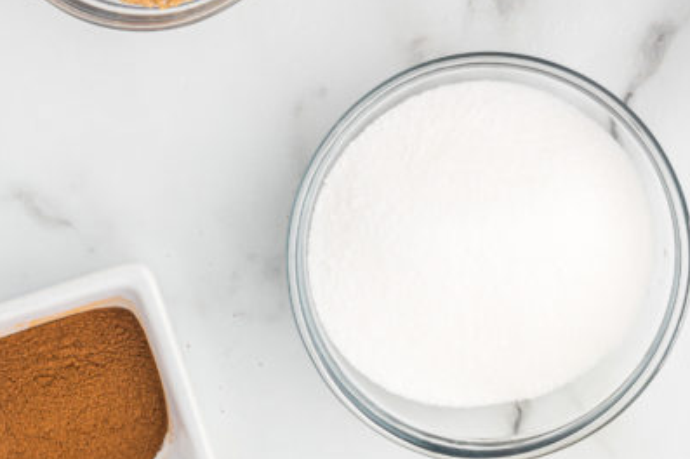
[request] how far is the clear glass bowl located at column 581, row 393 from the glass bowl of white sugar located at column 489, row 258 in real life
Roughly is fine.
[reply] 6cm
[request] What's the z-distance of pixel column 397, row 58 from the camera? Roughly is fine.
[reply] 54cm
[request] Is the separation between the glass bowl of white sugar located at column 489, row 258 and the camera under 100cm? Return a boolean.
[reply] true
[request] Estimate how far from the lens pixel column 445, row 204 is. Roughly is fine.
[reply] 51cm
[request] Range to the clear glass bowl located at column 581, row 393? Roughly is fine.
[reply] 54cm
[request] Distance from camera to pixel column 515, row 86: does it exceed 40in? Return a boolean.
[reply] false
